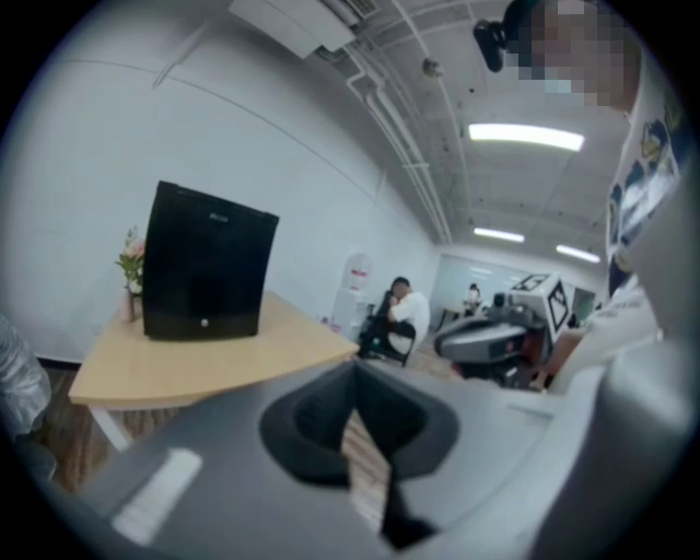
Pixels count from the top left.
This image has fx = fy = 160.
Using depth, how far is the point at (444, 270) from the fridge at pixel (208, 264)?
a: 356 cm b: 220 cm c: 927 cm d: 574 cm
=> d
What distance is there between the point at (213, 323) and the point at (400, 326)?
a: 67 cm b: 306 cm c: 143 cm d: 31 cm
=> c
I want the one farther from the camera, the point at (400, 326) or the fridge at pixel (208, 264).
a: the fridge at pixel (208, 264) b: the point at (400, 326)
=> b
I'd like to know the distance between the point at (445, 296) and the point at (408, 207).
a: 537 cm b: 317 cm
=> b
Depth estimate for the point at (252, 153), please.
a: 209 cm b: 98 cm
=> b
Between the point at (444, 270) and the point at (408, 207), which is nearer the lens?
a: the point at (444, 270) b: the point at (408, 207)
=> b
What distance is the point at (213, 323) from the camera at?
a: 46 cm b: 21 cm c: 221 cm d: 101 cm
=> a
Is the point at (445, 296) farther from the camera than the point at (361, 331)?
a: Yes b: No
=> a
